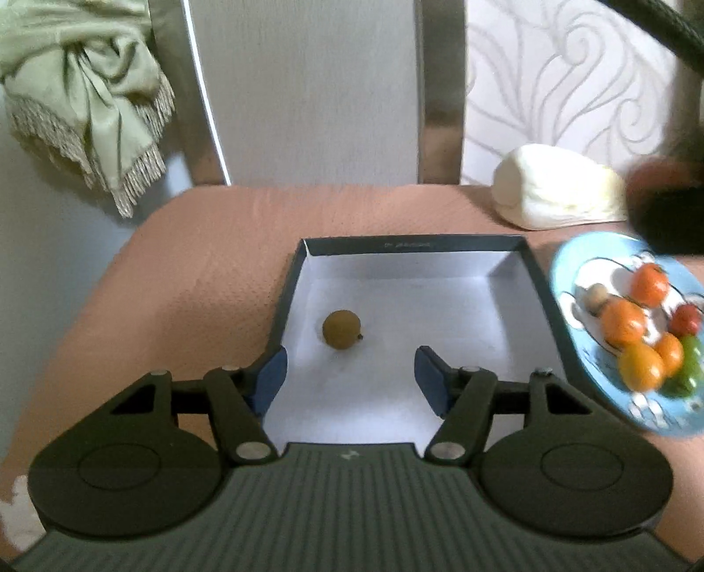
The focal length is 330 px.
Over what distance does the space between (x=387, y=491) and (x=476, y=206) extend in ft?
1.094

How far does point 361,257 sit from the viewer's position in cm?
25.0

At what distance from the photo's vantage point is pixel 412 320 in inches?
9.04

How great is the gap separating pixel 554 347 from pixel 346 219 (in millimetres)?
233

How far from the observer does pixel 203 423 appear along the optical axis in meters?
0.173

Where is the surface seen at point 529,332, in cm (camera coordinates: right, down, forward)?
(12.2, 3.8, 20.1)

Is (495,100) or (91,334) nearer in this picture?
(91,334)

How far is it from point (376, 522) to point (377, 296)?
208 millimetres

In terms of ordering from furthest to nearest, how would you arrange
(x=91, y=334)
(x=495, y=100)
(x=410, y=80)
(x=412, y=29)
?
1. (x=495, y=100)
2. (x=410, y=80)
3. (x=412, y=29)
4. (x=91, y=334)

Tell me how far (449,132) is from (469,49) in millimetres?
130

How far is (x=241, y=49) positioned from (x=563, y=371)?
18.10 inches

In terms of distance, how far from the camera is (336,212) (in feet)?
1.138

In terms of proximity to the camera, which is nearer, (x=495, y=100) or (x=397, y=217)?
(x=397, y=217)

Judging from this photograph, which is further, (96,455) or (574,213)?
(574,213)

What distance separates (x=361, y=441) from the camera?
169mm

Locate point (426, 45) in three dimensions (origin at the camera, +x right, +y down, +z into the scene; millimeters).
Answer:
(85, -265, 302)

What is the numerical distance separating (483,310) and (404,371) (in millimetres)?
79

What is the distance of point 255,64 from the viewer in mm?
338

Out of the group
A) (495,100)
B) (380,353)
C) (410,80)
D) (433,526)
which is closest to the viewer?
(433,526)

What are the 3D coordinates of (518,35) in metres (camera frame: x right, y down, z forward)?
(0.225, -0.328, 0.314)

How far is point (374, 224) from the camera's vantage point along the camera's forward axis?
0.326 meters

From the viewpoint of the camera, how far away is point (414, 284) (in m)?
0.253

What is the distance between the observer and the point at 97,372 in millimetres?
210
